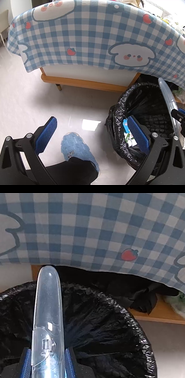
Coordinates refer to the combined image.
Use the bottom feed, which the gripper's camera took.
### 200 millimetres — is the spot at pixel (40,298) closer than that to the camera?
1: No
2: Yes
2

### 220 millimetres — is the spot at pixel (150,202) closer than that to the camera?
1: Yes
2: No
1

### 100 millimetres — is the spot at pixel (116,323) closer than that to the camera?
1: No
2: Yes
1

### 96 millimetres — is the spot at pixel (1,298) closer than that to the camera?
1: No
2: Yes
1

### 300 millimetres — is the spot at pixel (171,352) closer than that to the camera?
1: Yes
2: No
2

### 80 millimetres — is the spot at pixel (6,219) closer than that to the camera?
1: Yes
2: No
2

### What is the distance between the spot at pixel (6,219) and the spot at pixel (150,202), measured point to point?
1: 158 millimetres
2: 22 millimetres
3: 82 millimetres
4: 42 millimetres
1

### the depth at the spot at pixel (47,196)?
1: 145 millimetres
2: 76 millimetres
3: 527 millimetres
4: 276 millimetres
1

